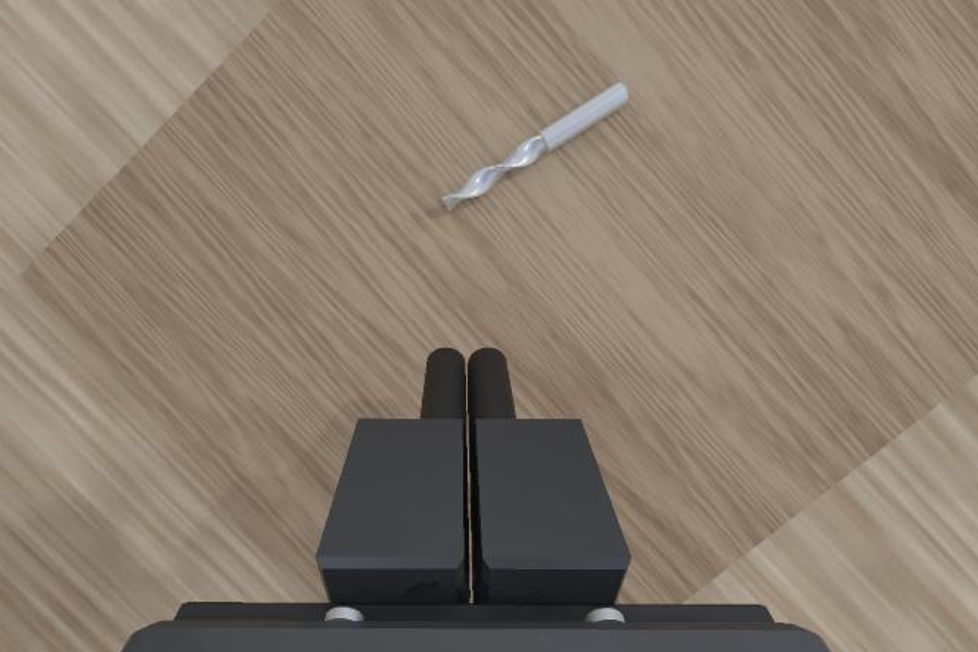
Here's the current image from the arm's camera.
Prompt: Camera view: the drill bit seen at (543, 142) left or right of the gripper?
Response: Right

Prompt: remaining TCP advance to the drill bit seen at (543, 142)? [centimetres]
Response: Around 5.4 centimetres

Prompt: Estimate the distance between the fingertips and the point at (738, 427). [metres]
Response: Around 0.105 metres

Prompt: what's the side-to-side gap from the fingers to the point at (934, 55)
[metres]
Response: Right by 0.153 metres

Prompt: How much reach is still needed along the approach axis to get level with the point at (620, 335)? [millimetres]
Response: Around 32 millimetres

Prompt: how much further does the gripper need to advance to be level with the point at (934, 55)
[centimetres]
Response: Around 6.8 centimetres

